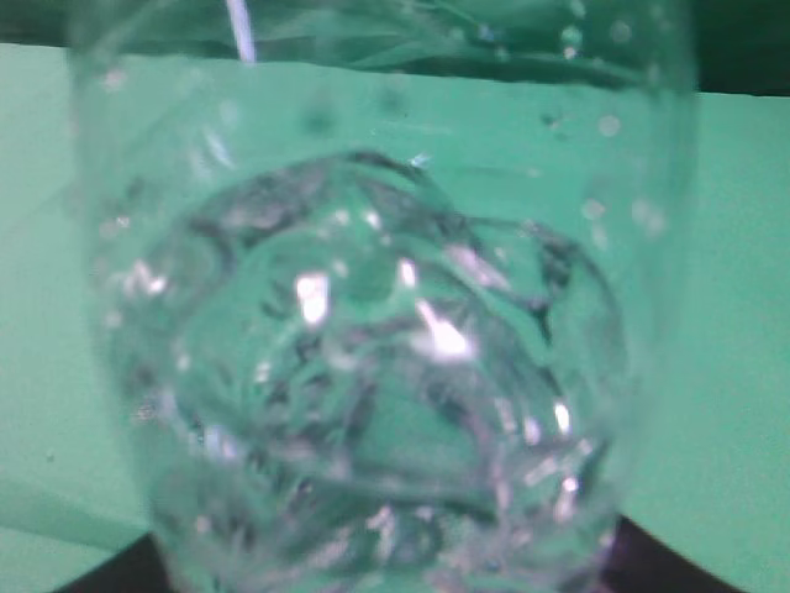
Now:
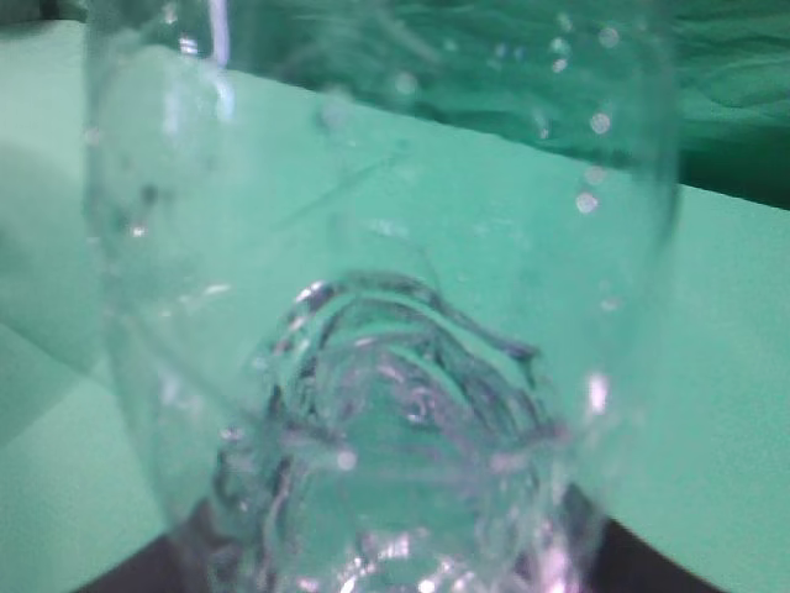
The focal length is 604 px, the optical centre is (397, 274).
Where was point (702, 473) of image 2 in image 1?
[654, 351]
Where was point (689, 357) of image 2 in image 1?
[593, 237]
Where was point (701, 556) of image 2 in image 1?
[690, 441]
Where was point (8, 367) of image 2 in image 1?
out of view
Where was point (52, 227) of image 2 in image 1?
out of view
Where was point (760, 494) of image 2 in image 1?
[719, 356]
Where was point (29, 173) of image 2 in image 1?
out of view
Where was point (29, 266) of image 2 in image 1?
out of view
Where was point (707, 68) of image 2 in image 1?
out of view
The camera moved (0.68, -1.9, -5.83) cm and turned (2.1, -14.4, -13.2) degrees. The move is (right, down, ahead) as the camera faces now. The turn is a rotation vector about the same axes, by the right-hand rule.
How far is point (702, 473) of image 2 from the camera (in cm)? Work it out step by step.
In image 1: (654, 351)
Lens distortion: small
Corrected for the turn = (654, 351) rotated by (-2.1, 14.4, 13.2) degrees = (828, 473)
Disparity in x = 828 - 702 = 126 px
Pixels from centre = 828 - 397 = 431 px
Depth = (focal length × move right - pixels from centre × move ahead) / disparity = (604 × 0.68 - 431 × (-5.83)) / 126 = (410.72 - (-2512.73)) / 126 = 2923.45 / 126 = 23.2 cm
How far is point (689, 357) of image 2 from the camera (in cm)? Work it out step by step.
In image 1: (593, 237)
Lens distortion: small
Corrected for the turn = (593, 237) rotated by (-2.1, 14.4, 13.2) degrees = (780, 326)
Disparity in x = 780 - 689 = 91 px
Pixels from centre = 780 - 397 = 383 px
Depth = (focal length × move right - pixels from centre × move ahead) / disparity = (604 × 0.68 - 383 × (-5.83)) / 91 = (410.72 - (-2232.89)) / 91 = 2643.61 / 91 = 29.1 cm
